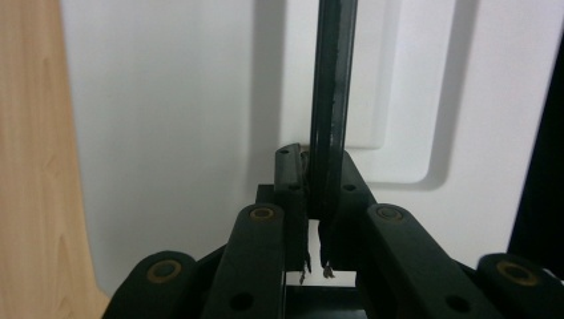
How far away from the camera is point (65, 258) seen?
0.309 meters

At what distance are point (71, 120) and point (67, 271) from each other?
166 millimetres

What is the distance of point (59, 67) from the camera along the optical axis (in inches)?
10.66

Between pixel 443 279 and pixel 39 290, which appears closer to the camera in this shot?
pixel 443 279

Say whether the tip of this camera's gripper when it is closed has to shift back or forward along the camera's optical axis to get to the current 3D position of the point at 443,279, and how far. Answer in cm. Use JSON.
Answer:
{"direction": "back", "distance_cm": 6.0}

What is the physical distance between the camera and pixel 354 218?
0.081m

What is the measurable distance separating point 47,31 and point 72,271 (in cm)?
24.6

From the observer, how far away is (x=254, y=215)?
0.075 metres

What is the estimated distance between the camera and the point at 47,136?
28.2 cm

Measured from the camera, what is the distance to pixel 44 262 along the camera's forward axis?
1.016ft

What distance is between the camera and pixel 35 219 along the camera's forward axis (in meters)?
0.300

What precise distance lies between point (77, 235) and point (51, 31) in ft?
0.668

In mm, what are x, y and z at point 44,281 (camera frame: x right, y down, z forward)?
(-260, 133, 314)

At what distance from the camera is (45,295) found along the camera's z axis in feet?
1.041

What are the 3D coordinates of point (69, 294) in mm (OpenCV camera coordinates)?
(-235, 149, 317)

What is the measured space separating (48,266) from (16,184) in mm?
95

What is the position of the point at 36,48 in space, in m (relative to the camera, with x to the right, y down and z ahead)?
(-0.229, -0.104, 0.268)

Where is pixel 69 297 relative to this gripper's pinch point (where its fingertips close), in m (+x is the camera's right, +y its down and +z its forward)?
(-0.245, 0.145, 0.204)

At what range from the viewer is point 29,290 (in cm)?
31.6

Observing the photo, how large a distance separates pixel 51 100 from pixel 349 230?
0.320 metres

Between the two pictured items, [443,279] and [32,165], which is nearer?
[443,279]

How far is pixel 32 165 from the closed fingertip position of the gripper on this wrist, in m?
0.313
